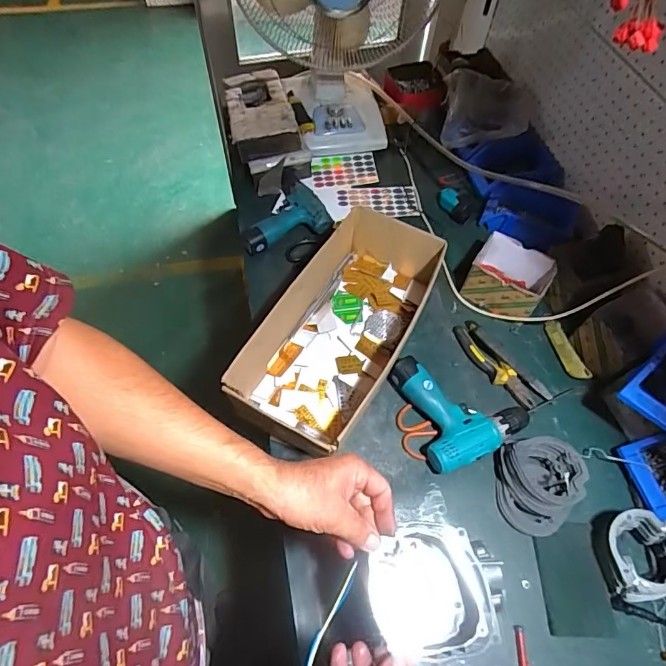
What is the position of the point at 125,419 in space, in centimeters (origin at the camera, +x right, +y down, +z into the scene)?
(-17.5, 7.3, 37.6)

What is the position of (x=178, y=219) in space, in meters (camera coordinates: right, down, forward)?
(-0.647, -0.477, 1.863)

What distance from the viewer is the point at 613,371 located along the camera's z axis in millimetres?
781

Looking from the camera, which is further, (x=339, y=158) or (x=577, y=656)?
(x=339, y=158)

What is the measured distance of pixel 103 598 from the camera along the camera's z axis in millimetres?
279

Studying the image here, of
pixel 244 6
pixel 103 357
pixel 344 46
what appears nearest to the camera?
pixel 103 357

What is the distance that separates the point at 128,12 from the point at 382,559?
9.278 feet

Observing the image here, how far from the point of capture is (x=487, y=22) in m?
1.270

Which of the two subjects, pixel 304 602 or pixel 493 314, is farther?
pixel 493 314

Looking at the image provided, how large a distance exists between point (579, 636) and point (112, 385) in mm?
686

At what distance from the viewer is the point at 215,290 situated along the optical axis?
1654mm

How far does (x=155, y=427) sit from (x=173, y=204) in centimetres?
174.3

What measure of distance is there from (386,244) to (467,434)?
0.380m

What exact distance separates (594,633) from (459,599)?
11.32 inches

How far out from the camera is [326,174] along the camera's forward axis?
1089 mm

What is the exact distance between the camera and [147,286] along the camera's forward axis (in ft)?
5.676

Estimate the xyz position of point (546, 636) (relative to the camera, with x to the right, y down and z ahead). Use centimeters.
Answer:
(29.4, 41.8, 61.1)

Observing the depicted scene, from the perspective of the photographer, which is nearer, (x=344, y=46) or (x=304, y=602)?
(x=304, y=602)

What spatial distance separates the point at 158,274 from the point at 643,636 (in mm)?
1789

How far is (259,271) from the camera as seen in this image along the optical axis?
932 mm

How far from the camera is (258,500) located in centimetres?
41.5

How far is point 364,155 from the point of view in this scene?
1091mm

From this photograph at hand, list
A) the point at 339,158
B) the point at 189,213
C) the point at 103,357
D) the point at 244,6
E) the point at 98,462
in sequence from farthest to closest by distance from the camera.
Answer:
the point at 189,213 → the point at 339,158 → the point at 244,6 → the point at 103,357 → the point at 98,462
